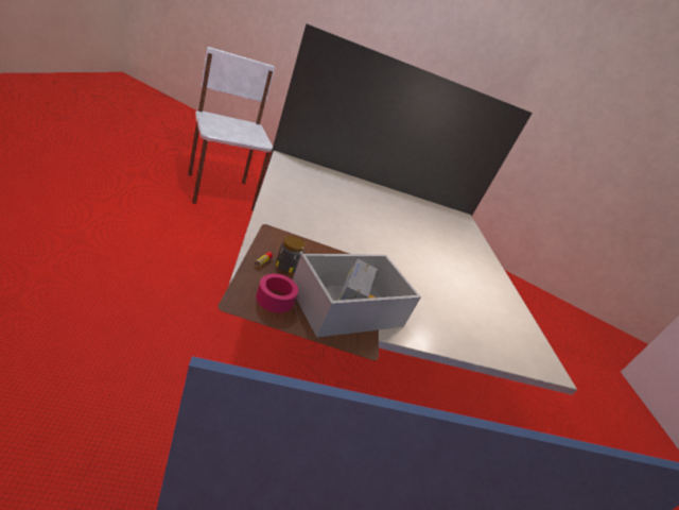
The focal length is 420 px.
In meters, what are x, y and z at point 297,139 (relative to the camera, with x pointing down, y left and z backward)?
(-0.558, 0.203, -2.017)

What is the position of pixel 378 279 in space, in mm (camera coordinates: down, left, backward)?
(80, -124, -1336)

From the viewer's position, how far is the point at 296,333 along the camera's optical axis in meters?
1.069

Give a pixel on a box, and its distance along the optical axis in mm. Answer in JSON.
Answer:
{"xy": [359, 282], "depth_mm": 1122}

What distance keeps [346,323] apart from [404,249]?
64.4 cm

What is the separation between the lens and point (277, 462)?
824 millimetres

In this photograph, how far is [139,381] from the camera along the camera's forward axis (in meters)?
1.527

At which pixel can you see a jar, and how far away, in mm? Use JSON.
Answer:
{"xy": [290, 254], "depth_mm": 1222}

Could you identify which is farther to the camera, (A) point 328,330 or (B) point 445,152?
(B) point 445,152

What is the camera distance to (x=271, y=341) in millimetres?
1908

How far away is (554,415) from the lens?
7.084 ft

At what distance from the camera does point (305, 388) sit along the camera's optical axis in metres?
0.712

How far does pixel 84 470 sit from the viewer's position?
1238 mm

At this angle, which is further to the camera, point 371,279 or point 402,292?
point 402,292

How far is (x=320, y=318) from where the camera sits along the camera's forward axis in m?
1.064

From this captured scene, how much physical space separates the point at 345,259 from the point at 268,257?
234 millimetres

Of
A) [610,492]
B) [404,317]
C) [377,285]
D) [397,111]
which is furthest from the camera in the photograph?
[397,111]

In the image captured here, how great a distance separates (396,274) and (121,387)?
1.060 m

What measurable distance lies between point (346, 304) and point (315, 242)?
0.460 metres
